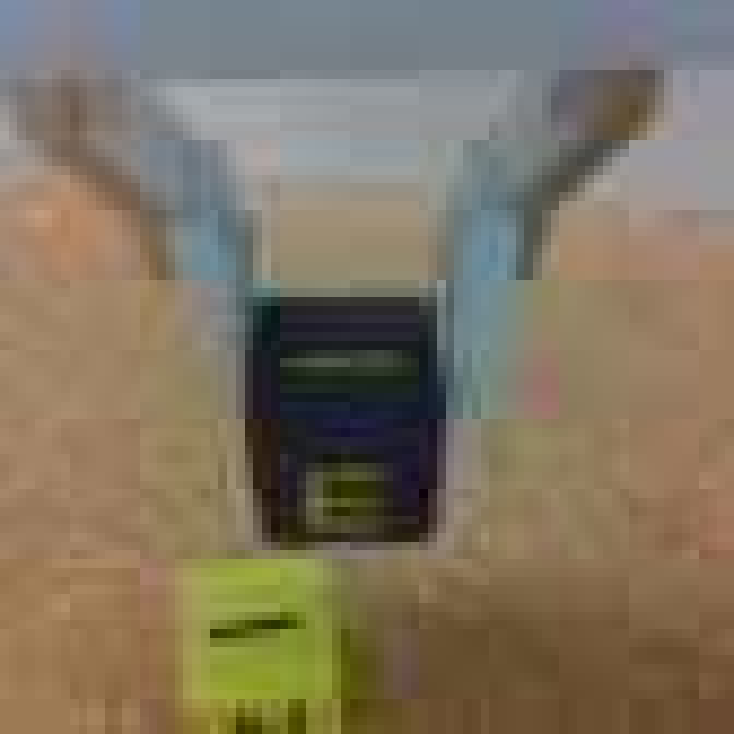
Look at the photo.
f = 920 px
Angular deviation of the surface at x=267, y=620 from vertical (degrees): 88
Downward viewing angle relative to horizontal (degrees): 46
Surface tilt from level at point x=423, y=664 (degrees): 0
